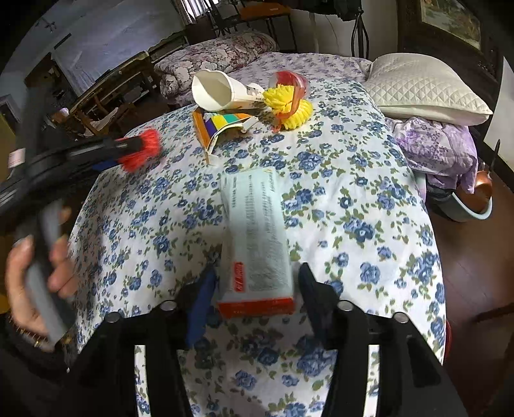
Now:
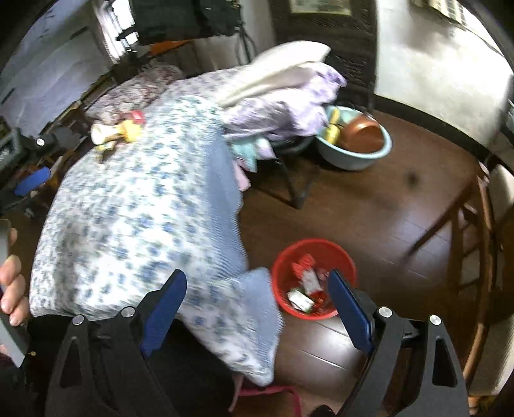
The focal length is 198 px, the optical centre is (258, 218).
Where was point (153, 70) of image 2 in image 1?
[243, 34]
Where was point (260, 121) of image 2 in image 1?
[436, 162]
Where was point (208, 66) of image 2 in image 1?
[307, 46]
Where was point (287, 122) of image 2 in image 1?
[461, 177]
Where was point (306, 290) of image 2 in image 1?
hidden
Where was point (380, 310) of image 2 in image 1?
on the gripper
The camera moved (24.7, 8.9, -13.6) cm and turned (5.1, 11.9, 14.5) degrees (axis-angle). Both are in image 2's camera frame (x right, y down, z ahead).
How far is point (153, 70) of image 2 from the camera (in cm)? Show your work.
In image 1: (243, 34)
Lens distortion: too large to triangulate
Depth ≈ 110.7 cm
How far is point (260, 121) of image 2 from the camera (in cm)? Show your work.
In image 1: (436, 162)
Lens distortion: too large to triangulate
Depth ≈ 46.6 cm
